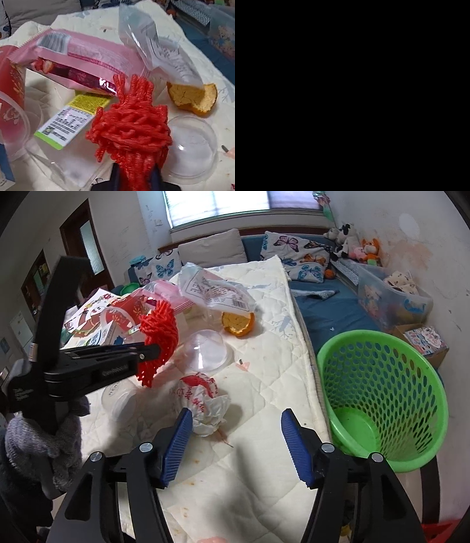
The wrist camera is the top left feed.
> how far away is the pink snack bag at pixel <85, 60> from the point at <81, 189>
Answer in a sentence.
In the real scene, the point at <81, 189> and the pink snack bag at pixel <85, 60> are separated by 11.0 cm, point to point.
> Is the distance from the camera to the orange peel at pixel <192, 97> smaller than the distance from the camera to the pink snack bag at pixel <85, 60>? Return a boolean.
False
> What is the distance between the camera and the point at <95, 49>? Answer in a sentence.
The camera is separated from the point at <95, 49> by 15.3 cm.
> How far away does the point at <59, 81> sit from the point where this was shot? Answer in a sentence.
In this image, the depth of the point at <59, 81> is roughly 15.9 cm.
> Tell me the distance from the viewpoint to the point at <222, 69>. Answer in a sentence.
Looking through the camera, the point at <222, 69> is about 81.2 cm away.
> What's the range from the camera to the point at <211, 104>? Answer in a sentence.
The range from the camera to the point at <211, 104> is 19.7 cm.
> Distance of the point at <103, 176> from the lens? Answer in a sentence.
From the viewpoint of this photo, the point at <103, 176> is 15.8 cm away.
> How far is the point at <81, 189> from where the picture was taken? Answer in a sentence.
Measured from the camera, the point at <81, 189> is 15.0 cm away.
